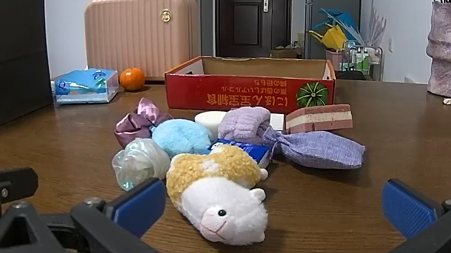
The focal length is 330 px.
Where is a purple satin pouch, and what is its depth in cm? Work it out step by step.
Location: (135, 122)
Edge pixels: (128, 113), (151, 136)
Apparent size = √((151 − 128)² + (136 − 113)²) = 33 px
Physical size ≈ 4.5 cm
Depth = focal length × physical size ÷ apparent size = 330 × 4.5 ÷ 33 = 45.0 cm
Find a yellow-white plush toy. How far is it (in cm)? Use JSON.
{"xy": [221, 189], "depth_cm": 27.7}
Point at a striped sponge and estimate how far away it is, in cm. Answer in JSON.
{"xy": [319, 118], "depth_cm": 43.6}
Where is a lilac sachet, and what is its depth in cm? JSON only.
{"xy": [319, 149], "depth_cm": 38.7}
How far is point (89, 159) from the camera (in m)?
0.415
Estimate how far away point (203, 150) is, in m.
0.432
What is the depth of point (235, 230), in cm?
25.2
